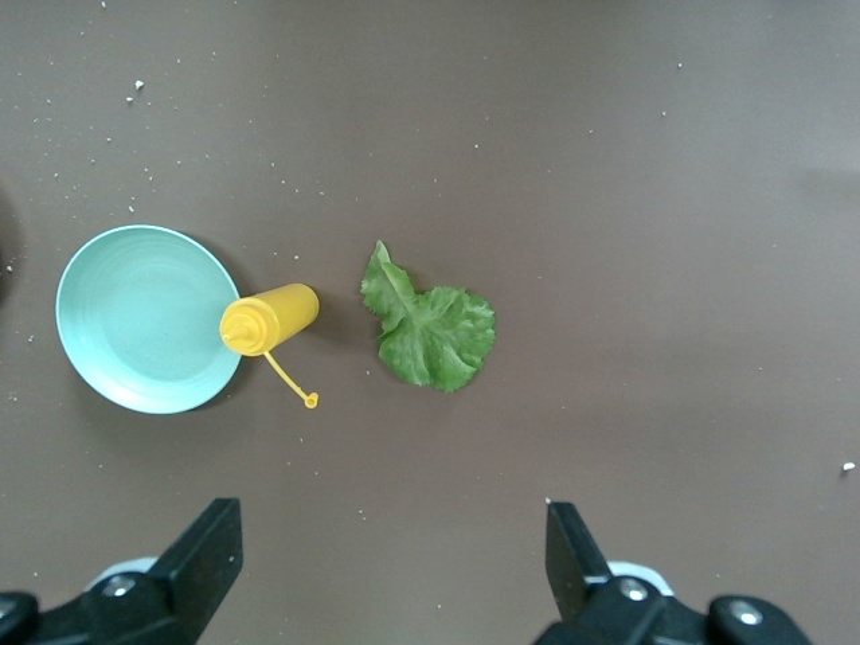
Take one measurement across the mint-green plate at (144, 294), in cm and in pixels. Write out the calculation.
Actual size ≈ 19.6 cm
Edge pixels: (148, 226), (148, 411)
Apparent size = 411 − 226 = 185 px
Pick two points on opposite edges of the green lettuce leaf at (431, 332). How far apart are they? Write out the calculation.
Actual size ≈ 14.5 cm
Edge pixels: (363, 294), (483, 361)
Apparent size = √((483 − 363)² + (361 − 294)²) = 137 px
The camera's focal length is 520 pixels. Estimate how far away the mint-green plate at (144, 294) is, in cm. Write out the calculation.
Distance from the camera = focal length × actual size / apparent size = 520 × 19.6 / 185 = 55.1 cm
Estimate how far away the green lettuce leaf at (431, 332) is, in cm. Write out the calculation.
Distance from the camera = focal length × actual size / apparent size = 520 × 14.5 / 137 = 55.0 cm
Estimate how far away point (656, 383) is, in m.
0.56
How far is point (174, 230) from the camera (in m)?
0.52
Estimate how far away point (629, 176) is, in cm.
52.1
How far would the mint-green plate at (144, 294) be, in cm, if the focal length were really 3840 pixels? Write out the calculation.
Distance from the camera = focal length × actual size / apparent size = 3840 × 19.6 / 185 = 406.8 cm
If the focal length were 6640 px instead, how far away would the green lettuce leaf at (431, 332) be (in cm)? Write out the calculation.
Distance from the camera = focal length × actual size / apparent size = 6640 × 14.5 / 137 = 702.8 cm
